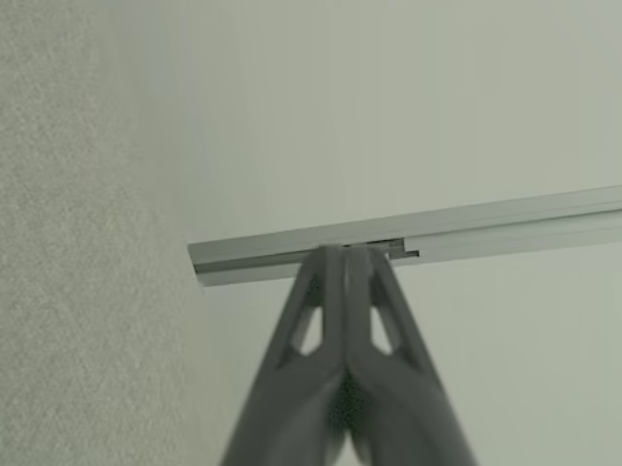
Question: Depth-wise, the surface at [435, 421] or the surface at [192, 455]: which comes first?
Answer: The surface at [435, 421]

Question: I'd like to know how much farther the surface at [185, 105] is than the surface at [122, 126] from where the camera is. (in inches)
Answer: 13.1 inches

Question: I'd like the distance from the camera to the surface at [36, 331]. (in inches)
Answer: 10.4 inches

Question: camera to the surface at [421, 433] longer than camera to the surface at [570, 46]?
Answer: No

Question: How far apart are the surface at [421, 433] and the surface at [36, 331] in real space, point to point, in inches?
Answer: 8.9 inches

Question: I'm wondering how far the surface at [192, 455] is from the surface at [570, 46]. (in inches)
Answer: 20.0 inches

